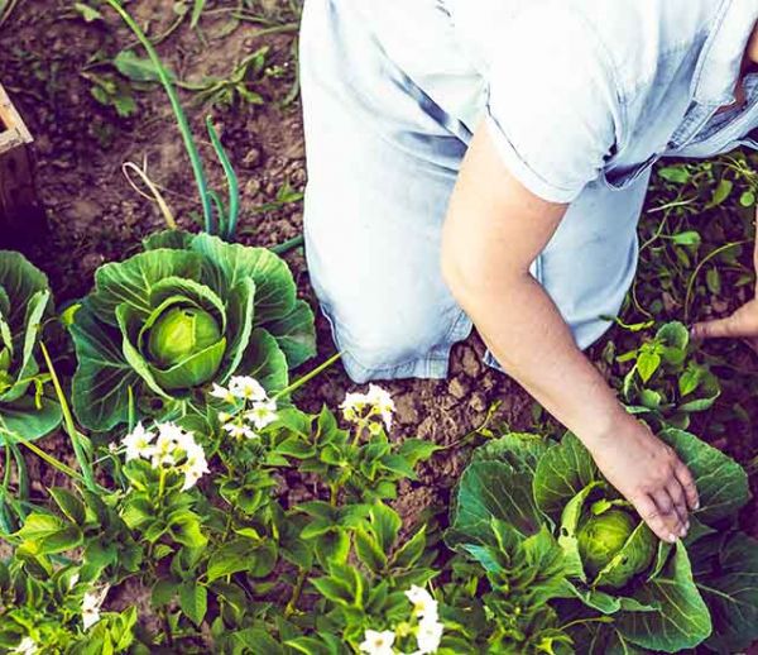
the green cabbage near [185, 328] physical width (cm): 37
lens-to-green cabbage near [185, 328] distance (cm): 261
